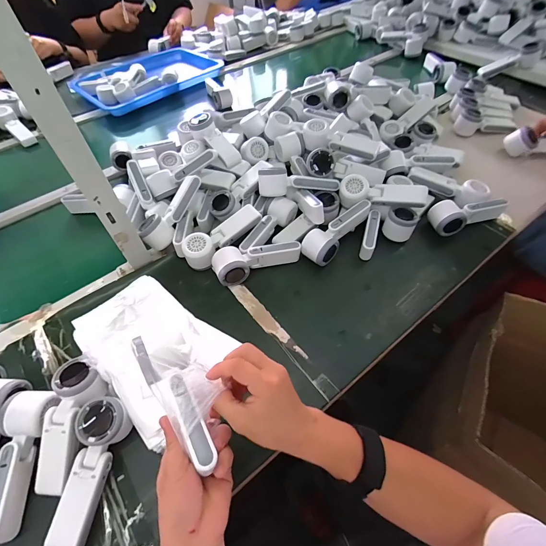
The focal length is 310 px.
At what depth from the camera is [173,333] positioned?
1.223ft

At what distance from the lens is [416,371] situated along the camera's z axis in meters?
1.169

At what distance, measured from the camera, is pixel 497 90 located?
0.873 m

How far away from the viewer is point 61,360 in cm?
50.4

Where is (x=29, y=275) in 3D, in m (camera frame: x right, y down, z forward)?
(-0.495, 0.005, 0.626)

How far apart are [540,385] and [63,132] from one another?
131.3 centimetres

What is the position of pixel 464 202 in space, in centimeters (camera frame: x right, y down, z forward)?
(40.0, -14.8, 65.2)

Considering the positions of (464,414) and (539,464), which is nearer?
(464,414)

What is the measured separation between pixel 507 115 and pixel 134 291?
107.3 centimetres

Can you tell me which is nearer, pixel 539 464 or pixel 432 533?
pixel 432 533

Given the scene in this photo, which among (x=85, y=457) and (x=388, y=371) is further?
(x=388, y=371)

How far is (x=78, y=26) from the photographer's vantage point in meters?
1.296

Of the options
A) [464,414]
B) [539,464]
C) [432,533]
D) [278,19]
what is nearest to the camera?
[432,533]

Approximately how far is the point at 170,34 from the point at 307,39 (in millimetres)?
589

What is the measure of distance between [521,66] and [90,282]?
1.360 meters

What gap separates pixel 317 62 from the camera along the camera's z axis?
1.822m

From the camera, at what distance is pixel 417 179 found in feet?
2.283

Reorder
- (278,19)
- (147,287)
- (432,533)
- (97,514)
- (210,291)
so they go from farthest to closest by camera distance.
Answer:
(278,19) > (210,291) > (147,287) > (97,514) > (432,533)

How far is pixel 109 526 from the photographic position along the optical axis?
384 millimetres

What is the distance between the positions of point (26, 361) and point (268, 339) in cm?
40.2

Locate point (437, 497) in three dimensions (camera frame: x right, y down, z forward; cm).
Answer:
(17.2, 23.4, 33.0)

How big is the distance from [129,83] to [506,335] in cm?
137.8

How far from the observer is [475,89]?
876 millimetres
